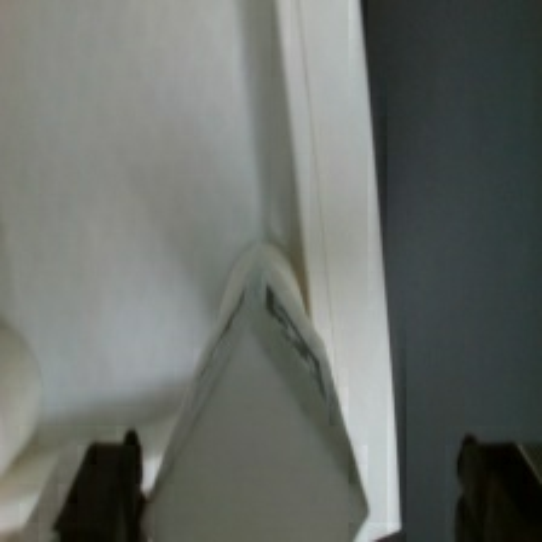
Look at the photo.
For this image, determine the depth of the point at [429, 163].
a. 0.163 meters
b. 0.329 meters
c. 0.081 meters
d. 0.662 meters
a

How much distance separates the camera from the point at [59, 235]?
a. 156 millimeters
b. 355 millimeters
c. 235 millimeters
a

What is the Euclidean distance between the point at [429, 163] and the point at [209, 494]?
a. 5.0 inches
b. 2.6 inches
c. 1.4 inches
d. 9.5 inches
a

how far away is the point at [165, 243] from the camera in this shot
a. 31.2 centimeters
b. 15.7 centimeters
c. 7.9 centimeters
b

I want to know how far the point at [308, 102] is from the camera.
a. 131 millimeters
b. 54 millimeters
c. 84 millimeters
a

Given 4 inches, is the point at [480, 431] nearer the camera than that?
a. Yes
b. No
b

